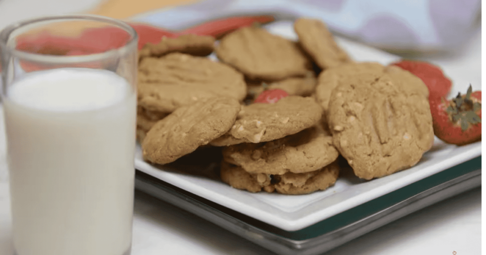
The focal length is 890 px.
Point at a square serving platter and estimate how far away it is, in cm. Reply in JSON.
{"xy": [317, 201], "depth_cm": 49.2}
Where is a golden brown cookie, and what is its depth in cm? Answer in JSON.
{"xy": [280, 180], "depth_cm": 50.2}
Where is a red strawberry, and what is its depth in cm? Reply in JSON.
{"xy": [458, 118], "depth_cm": 54.0}
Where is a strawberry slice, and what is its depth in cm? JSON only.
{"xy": [428, 76], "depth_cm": 65.0}
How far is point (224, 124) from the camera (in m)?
0.48
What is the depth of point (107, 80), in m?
0.43
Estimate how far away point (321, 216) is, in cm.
46.3
